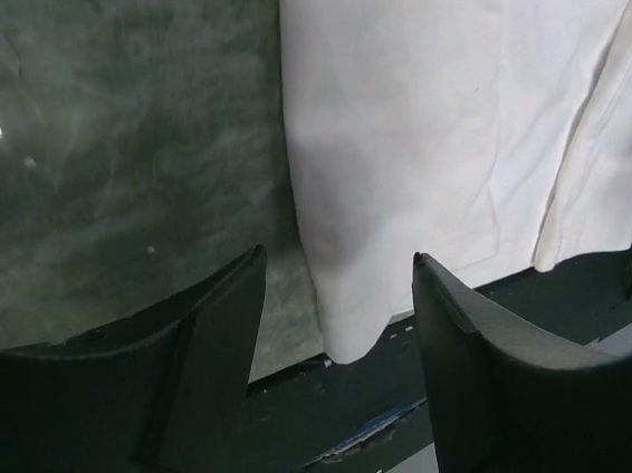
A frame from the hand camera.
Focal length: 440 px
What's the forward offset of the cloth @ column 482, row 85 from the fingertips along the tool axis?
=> approx. 8.8 cm
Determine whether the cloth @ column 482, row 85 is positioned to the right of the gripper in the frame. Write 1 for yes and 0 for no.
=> 1
